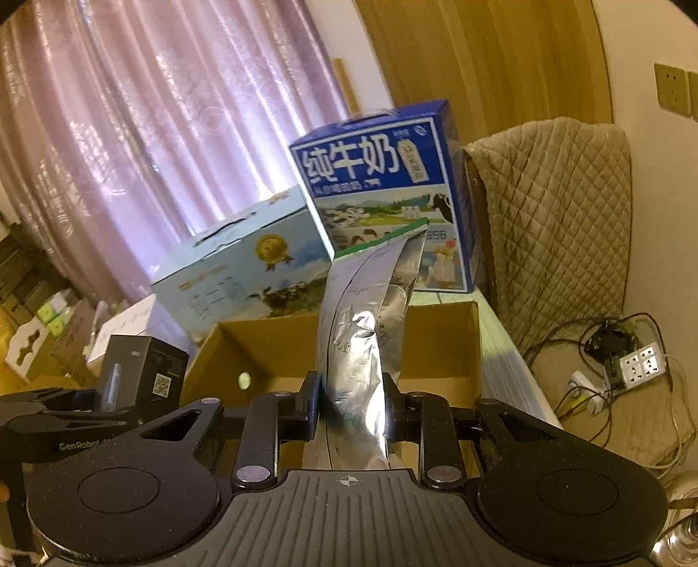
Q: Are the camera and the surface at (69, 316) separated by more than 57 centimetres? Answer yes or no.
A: Yes
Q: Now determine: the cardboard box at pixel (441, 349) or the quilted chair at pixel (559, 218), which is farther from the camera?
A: quilted chair
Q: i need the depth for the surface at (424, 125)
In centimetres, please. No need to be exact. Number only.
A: 34
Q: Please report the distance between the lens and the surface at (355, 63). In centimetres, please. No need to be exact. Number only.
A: 56
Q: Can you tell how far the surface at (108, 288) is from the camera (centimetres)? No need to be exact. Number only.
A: 147
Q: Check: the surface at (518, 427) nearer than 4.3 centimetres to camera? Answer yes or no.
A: No
